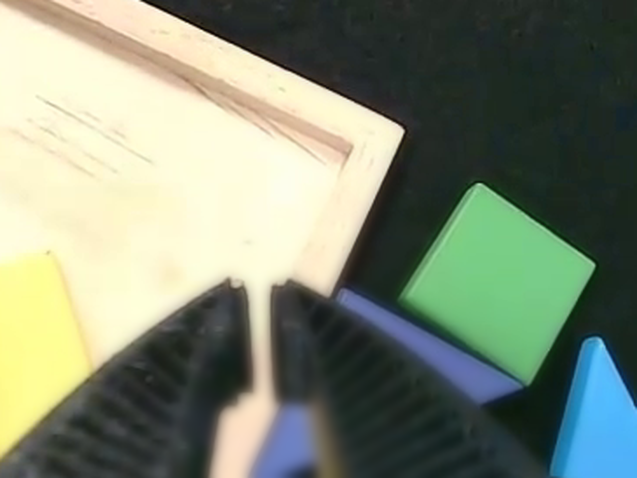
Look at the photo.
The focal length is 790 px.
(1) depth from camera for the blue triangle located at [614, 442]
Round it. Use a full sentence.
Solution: Looking through the camera, the blue triangle located at [614, 442] is about 0.19 m away.
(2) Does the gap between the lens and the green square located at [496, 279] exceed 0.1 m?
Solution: Yes
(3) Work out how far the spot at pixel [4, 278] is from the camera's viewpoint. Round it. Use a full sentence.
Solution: The camera is separated from the spot at pixel [4, 278] by 0.18 m.
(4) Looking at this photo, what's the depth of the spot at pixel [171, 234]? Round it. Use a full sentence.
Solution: The camera's distance to the spot at pixel [171, 234] comes out to 0.18 m.
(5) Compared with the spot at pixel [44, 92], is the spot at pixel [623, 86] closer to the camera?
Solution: No
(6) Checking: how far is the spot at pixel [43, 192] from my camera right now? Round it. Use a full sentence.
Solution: Looking through the camera, the spot at pixel [43, 192] is about 0.18 m away.
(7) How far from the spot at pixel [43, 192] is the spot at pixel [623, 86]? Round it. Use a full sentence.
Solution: In the real scene, the spot at pixel [623, 86] and the spot at pixel [43, 192] are separated by 0.15 m, point to point.
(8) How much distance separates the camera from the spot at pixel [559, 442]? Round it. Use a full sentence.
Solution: The spot at pixel [559, 442] appears at a camera distance of 0.19 m.
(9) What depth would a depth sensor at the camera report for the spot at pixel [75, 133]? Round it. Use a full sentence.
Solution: The distance from the camera to the spot at pixel [75, 133] is 0.19 m.
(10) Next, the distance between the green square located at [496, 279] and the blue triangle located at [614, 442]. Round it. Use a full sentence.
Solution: The real-world distance between the green square located at [496, 279] and the blue triangle located at [614, 442] is approximately 0.05 m.
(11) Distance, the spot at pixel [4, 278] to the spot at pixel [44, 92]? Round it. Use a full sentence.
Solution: Measured in 3D, the distance from the spot at pixel [4, 278] to the spot at pixel [44, 92] is 0.04 m.
